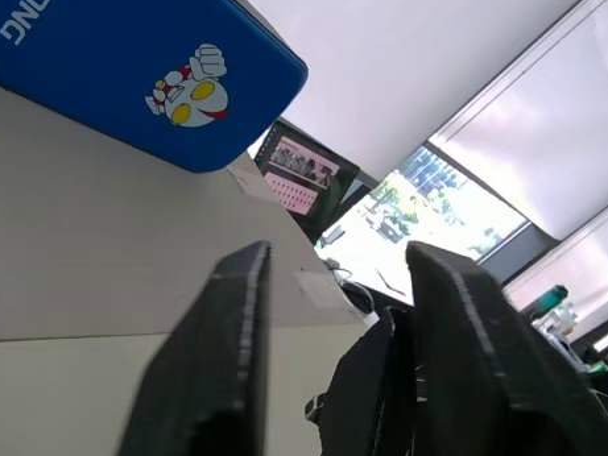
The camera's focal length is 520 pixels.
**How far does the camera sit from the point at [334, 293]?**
66.5 cm

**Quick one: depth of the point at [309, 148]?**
103.4 cm

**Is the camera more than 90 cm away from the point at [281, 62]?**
no

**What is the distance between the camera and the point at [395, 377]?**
9.7 cm

